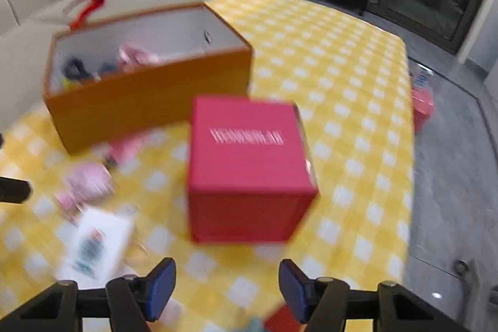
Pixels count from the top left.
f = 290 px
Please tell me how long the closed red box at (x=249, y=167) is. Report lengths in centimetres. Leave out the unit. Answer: 15
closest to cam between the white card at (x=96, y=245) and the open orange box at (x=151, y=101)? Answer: white card
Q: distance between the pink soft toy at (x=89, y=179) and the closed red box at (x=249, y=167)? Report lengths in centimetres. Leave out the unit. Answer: 20
